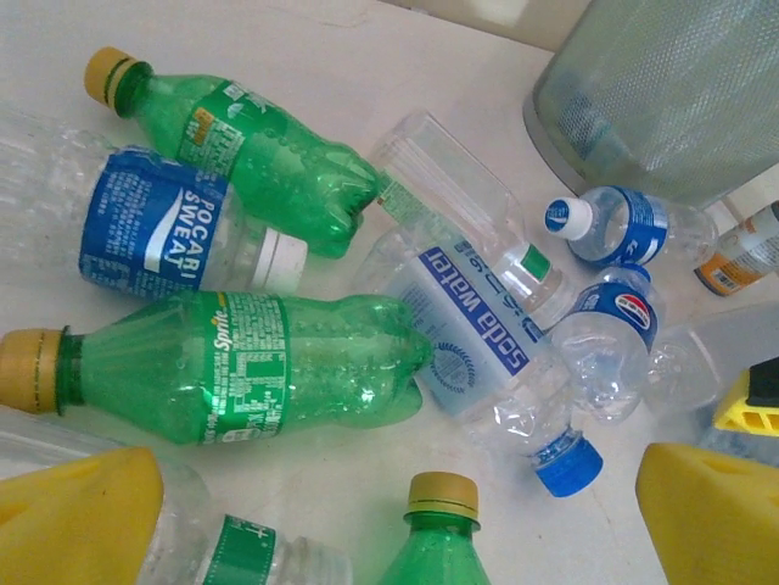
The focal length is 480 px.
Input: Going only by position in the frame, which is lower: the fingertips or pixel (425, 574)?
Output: Pixel (425, 574).
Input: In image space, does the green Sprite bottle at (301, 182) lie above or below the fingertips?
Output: Above.
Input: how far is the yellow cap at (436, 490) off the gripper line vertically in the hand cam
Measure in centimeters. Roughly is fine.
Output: 9 centimetres down.
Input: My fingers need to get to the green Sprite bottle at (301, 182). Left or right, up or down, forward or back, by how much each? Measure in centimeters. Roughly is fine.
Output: 5 centimetres to the left; 2 centimetres up; 17 centimetres forward.
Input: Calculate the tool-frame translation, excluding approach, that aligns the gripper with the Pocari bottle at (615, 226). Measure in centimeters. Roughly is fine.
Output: 17 centimetres to the right; 4 centimetres down.
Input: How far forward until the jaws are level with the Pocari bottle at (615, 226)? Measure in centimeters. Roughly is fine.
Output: Roughly 28 centimetres.
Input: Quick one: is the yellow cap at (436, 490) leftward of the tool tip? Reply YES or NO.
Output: NO.
